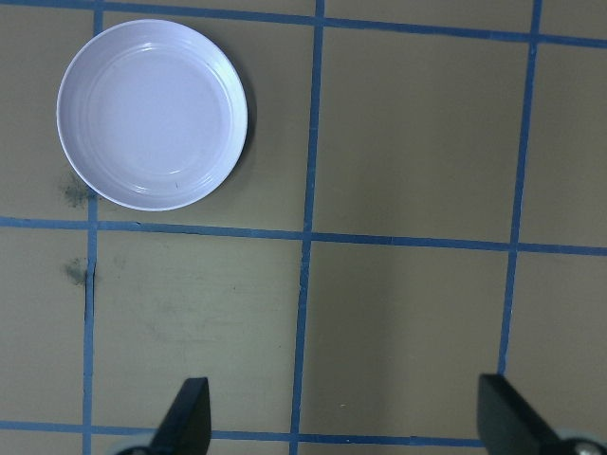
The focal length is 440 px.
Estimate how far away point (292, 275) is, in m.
0.503
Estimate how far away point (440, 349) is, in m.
0.515
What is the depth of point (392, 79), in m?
0.491
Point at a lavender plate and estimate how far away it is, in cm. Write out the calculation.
Location: (152, 114)
Edge pixels: (56, 115), (247, 115)
Size in the image = 247 - 56 = 191 px
Real size ≈ 19.8 cm
Distance from the camera = focal length * real size / size in the image = 440 * 19.8 / 191 = 45.6 cm
